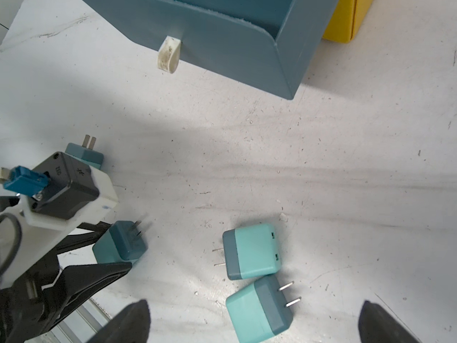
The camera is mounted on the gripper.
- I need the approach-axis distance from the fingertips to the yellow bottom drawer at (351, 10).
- 7.3 in
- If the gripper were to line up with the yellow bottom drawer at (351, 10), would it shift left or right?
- right
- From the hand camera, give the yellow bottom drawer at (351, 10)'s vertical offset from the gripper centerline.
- 4.6 in up
